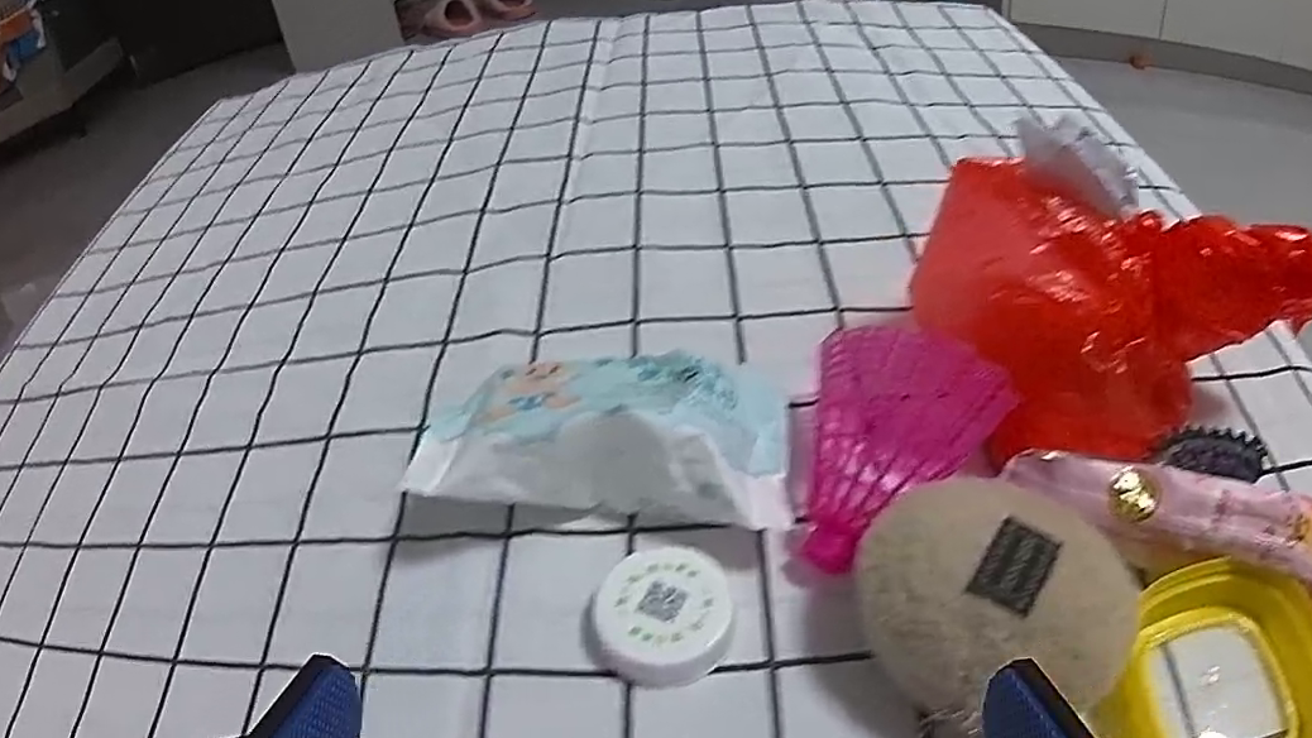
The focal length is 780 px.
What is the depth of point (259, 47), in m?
2.212
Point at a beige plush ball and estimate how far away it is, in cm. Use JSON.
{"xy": [996, 600], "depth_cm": 16.2}
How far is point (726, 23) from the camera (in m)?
0.509
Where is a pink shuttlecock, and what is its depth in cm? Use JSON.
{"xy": [889, 436], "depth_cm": 21.1}
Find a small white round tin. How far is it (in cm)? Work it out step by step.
Position in the image: (660, 619)
Edges: (589, 617), (733, 617)
Apparent span = 733 − 589 = 144 px
Physical span ≈ 3.9 cm
Distance = focal length × physical span ÷ apparent span = 780 × 3.9 ÷ 144 = 21.1 cm
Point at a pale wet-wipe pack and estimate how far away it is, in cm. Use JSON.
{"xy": [603, 442], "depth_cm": 21.3}
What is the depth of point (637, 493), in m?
0.222
